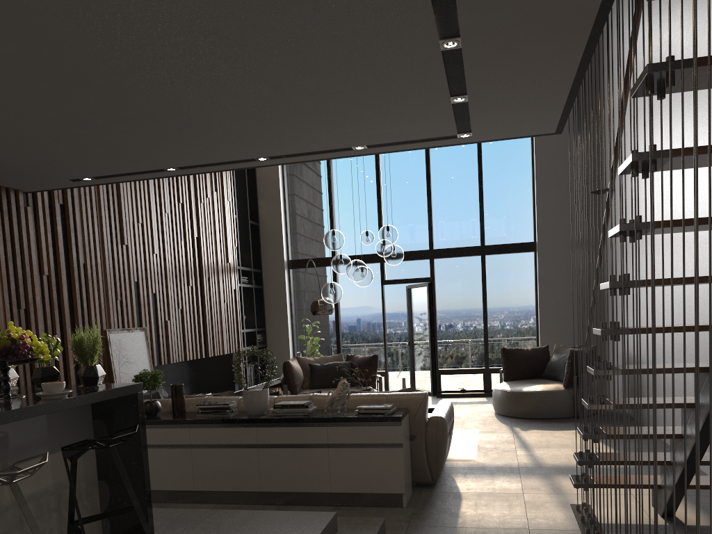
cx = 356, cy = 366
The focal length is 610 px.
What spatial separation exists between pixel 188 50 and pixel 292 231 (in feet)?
27.4

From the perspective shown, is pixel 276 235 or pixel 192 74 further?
pixel 276 235

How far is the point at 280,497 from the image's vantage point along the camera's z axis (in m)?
4.81

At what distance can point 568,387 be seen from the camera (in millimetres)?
7858

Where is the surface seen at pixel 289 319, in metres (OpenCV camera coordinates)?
(-1.19, -0.83, 10.90)

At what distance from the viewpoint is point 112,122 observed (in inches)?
139

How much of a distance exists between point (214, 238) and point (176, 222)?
1073mm

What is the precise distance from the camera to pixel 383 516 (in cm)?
442

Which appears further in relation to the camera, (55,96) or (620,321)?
(620,321)

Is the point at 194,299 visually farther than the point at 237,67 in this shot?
Yes

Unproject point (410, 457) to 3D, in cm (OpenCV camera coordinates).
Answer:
(45, 75, 498)

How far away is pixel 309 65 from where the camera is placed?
9.42ft

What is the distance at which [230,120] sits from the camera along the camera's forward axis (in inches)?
142

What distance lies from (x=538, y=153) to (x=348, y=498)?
726 centimetres

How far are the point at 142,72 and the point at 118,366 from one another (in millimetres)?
3915

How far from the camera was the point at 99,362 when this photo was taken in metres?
6.03

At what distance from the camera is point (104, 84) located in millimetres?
2974

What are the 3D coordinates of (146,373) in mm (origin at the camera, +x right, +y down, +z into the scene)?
(-1763, 64, 5118)

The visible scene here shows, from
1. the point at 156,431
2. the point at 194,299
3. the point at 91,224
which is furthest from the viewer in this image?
the point at 194,299

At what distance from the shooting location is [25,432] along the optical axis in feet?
9.54

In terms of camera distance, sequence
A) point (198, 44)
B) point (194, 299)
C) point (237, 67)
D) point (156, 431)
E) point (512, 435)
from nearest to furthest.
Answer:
point (198, 44) < point (237, 67) < point (156, 431) < point (512, 435) < point (194, 299)

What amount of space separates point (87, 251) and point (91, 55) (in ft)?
11.6

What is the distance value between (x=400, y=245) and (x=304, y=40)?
8.00 m
